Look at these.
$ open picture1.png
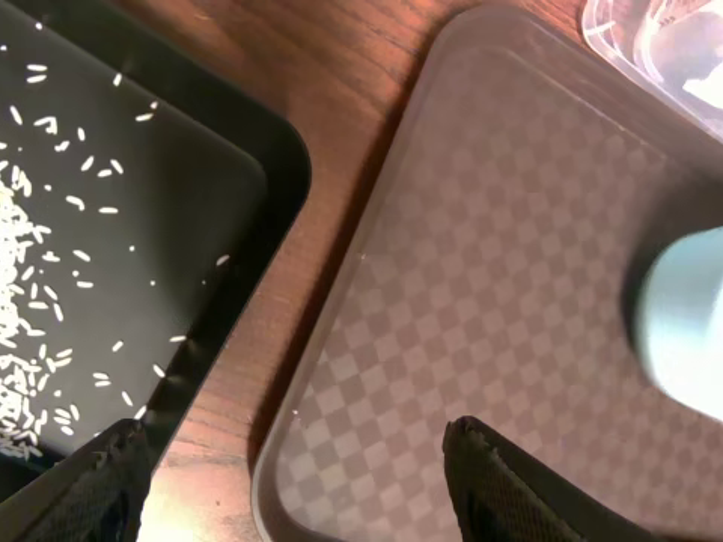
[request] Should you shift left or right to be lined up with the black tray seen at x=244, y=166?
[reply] Easy: left.
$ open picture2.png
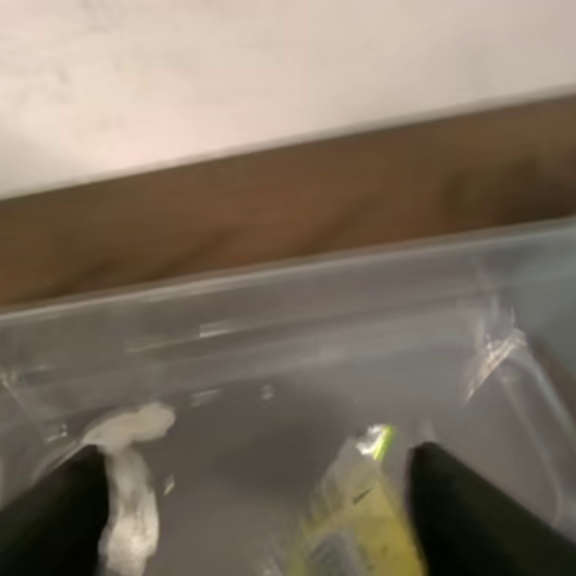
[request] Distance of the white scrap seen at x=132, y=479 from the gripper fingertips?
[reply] The fingertips are 0.169 meters from the white scrap seen at x=132, y=479.
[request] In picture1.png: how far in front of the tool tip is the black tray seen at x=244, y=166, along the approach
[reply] The black tray seen at x=244, y=166 is 0.155 meters ahead.
